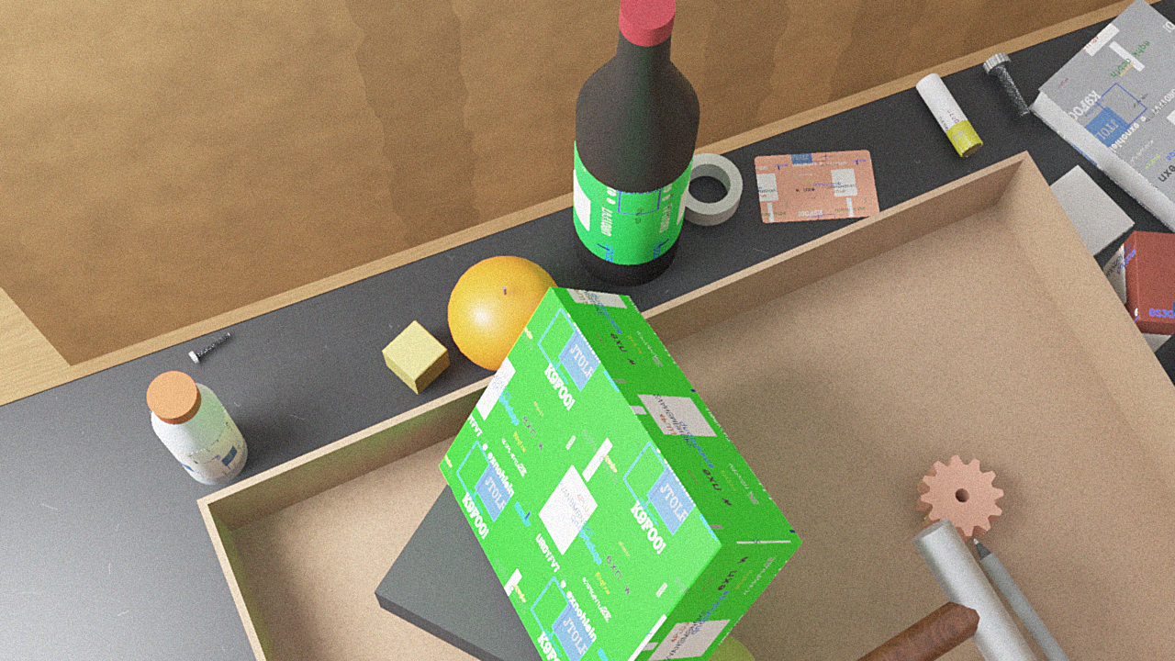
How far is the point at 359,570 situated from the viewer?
101.0cm

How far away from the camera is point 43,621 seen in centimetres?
99.8

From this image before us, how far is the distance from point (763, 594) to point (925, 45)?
38.69 inches

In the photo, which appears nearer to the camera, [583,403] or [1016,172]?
[583,403]

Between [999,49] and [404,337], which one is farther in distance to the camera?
[999,49]

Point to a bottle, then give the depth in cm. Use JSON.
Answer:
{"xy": [633, 151], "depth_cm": 90.9}

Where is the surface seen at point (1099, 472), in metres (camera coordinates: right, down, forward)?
(0.349, 0.097, 1.043)

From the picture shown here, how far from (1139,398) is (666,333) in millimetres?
321

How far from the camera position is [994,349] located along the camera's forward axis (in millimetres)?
1074

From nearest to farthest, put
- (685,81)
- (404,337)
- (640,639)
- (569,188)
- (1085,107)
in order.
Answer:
1. (640,639)
2. (685,81)
3. (404,337)
4. (1085,107)
5. (569,188)

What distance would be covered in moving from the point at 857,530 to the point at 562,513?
0.782 feet

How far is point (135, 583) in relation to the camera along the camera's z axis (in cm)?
100.8

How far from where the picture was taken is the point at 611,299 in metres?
0.943

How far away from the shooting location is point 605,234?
3.335ft

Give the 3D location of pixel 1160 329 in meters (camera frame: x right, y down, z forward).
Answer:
(0.379, -0.001, 1.009)

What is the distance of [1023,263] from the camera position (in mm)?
1098

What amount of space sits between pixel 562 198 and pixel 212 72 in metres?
0.570

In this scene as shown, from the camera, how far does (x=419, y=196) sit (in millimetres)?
1655
